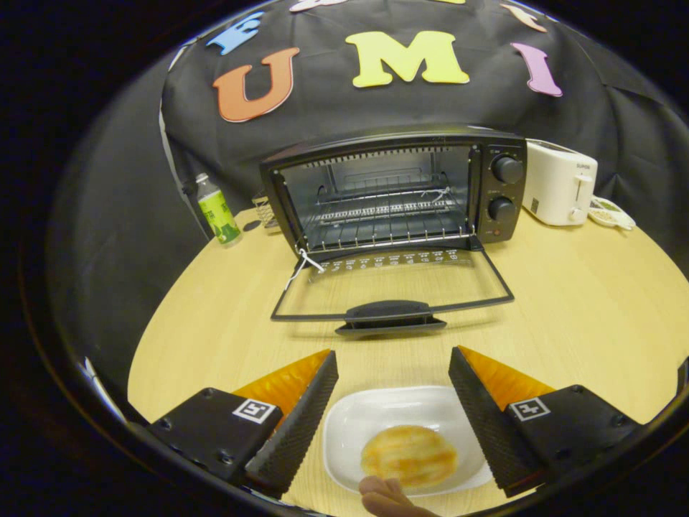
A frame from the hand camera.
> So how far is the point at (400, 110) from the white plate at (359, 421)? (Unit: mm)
749 mm.
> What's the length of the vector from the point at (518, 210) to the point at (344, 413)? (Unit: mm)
348 mm.
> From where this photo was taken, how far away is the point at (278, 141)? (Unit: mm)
610 mm.
